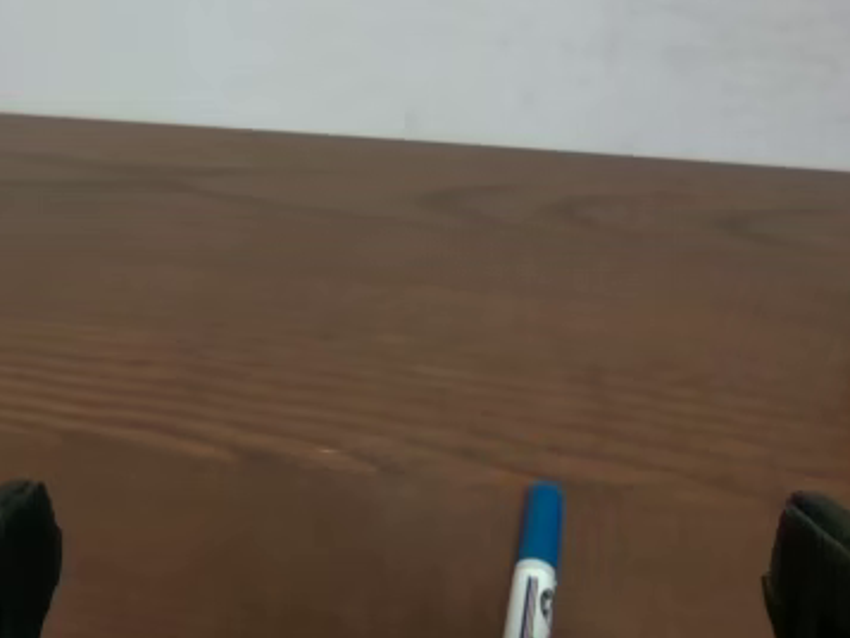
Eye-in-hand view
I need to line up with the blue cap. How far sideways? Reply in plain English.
Maybe 53mm right.
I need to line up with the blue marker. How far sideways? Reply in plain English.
Maybe 43mm right.
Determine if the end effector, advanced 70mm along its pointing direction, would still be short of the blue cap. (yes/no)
yes
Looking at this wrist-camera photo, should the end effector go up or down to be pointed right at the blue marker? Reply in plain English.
Go down to aim at the blue marker.
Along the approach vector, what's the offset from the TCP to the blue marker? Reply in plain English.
Around 120mm forward.
